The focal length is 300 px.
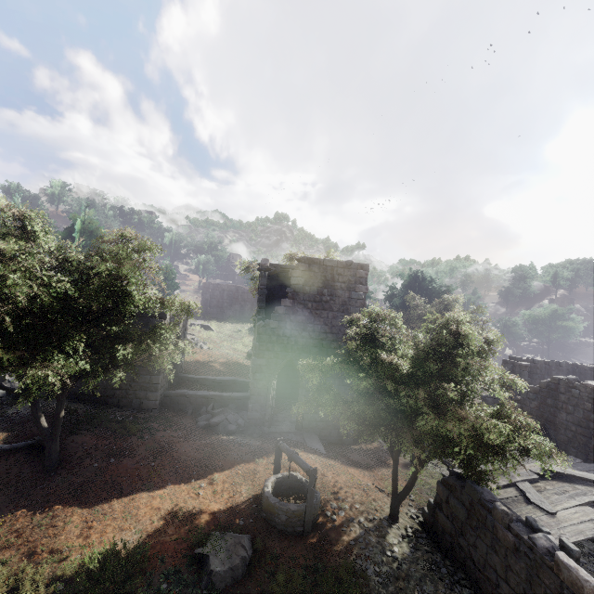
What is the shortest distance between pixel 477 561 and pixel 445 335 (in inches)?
245

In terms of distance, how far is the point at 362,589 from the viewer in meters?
8.02

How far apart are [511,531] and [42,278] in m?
13.7

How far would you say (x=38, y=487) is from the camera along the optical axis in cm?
903

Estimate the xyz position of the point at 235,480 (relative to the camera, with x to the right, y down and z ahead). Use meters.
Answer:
(-2.32, 6.88, 11.15)

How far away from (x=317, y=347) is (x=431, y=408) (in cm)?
905

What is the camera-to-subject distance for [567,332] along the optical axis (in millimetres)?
65562

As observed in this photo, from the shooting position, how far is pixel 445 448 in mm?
8977

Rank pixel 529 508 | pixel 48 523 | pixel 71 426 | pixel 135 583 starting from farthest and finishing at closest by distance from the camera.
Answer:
pixel 71 426
pixel 529 508
pixel 48 523
pixel 135 583

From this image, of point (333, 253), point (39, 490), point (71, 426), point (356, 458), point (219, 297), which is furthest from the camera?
point (219, 297)

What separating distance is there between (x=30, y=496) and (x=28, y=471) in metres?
1.20

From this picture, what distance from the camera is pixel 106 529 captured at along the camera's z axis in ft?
26.7

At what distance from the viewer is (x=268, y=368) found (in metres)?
16.2

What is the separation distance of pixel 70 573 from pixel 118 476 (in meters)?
3.31

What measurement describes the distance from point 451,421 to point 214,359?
73.5 ft

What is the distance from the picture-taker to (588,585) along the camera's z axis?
18.5 ft

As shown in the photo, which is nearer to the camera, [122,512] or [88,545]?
[88,545]

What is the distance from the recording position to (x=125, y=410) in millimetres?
14602

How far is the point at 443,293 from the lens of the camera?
38156 mm

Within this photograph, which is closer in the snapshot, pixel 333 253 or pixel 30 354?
pixel 30 354

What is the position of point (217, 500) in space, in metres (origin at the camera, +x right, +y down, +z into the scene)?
(-2.70, 6.93, 10.11)

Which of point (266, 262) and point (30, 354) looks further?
point (266, 262)

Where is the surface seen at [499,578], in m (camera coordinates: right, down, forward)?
(5.13, 7.12, 7.51)
